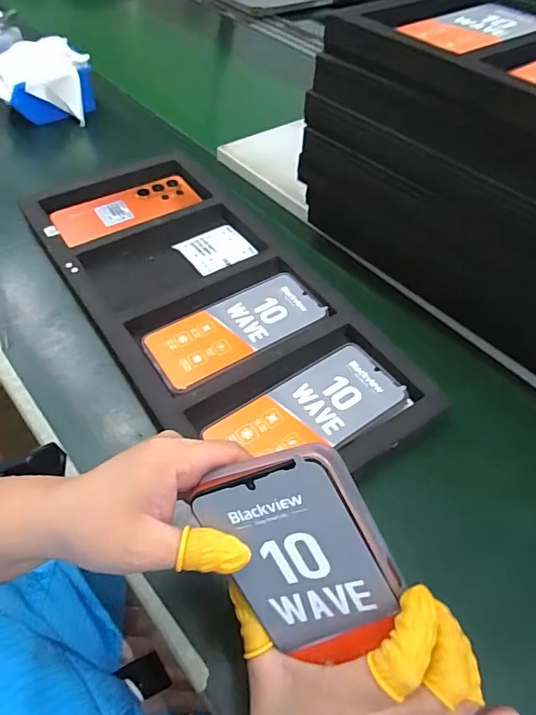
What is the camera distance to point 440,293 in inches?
19.04

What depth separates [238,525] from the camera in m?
0.230

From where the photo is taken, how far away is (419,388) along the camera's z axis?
0.415 m

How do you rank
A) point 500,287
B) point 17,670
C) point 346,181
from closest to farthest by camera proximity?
point 17,670 → point 500,287 → point 346,181

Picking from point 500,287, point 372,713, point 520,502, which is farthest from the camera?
point 500,287

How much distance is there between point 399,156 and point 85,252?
334mm

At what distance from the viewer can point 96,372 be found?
44.5 centimetres

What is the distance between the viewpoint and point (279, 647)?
0.811 ft

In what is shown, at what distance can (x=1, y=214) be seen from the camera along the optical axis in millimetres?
740

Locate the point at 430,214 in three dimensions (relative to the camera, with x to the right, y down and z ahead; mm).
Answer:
(145, -127, 425)

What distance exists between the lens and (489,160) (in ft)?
1.151

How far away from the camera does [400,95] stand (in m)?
0.384

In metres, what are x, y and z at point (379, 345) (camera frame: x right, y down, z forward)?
(0.104, -0.011, 0.448)

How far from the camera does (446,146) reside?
37.3cm

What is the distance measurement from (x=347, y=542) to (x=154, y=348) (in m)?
0.286

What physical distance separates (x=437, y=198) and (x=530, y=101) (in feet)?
0.332

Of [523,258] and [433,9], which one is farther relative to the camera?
[433,9]

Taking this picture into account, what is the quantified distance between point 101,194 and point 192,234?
13.6 centimetres

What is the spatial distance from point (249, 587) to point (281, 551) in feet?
0.097

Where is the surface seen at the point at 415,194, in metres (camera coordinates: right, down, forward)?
(0.131, -0.144, 0.423)

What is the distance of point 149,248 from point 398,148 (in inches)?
11.46

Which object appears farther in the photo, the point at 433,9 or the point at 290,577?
the point at 433,9
